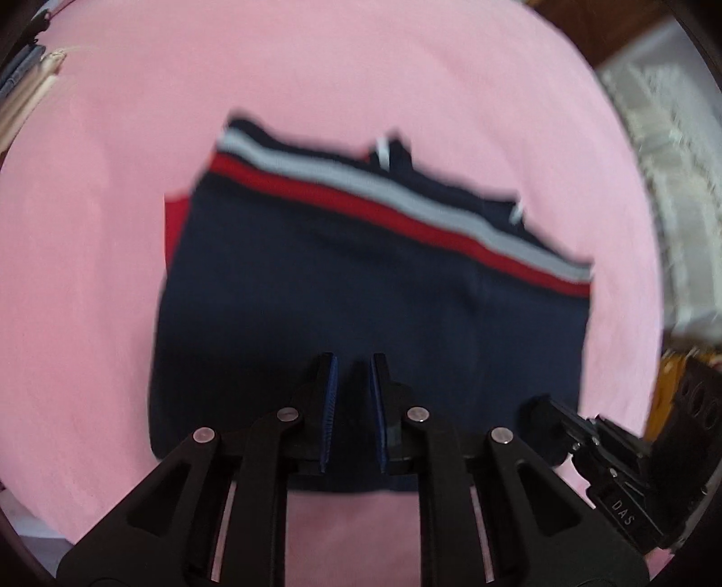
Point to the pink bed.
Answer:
[361,81]

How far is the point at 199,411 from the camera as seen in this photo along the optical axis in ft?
0.372

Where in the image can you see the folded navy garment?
(361,293)
